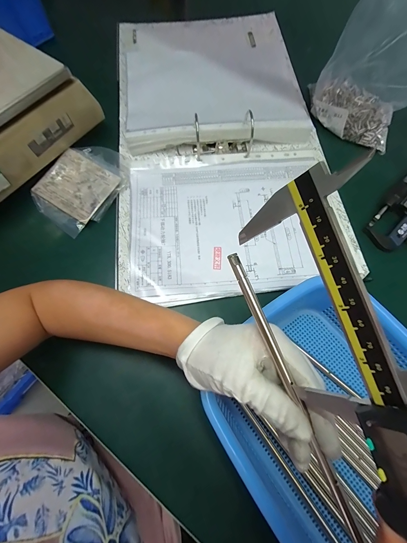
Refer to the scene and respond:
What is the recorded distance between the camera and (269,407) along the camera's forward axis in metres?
0.164

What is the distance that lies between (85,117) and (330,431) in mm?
489

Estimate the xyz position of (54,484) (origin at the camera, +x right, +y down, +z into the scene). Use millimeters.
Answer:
(-117, 167, 199)

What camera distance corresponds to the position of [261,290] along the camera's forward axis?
0.339 metres

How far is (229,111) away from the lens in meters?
0.442

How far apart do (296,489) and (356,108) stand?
54.6 cm

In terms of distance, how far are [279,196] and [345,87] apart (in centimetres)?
47.4

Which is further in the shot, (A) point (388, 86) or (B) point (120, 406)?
(A) point (388, 86)

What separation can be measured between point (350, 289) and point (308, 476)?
0.780 feet

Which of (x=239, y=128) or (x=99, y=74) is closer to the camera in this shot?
(x=239, y=128)

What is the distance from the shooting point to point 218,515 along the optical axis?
0.263 meters

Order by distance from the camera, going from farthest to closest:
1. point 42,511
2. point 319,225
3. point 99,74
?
point 99,74, point 42,511, point 319,225

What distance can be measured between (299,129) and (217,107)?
0.472 ft

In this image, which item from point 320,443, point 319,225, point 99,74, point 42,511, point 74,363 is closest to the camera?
point 319,225

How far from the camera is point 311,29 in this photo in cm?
109.2

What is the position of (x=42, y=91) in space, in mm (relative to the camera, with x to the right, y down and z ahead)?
(-208, -233, 326)

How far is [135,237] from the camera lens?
0.360m

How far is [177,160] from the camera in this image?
0.409 meters

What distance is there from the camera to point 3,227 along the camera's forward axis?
37.7 cm

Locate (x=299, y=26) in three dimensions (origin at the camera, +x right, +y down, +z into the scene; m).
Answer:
(0.411, -1.045, 1.079)

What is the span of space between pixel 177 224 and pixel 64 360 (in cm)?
23.0

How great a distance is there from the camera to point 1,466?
0.180 meters

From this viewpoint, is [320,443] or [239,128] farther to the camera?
[239,128]
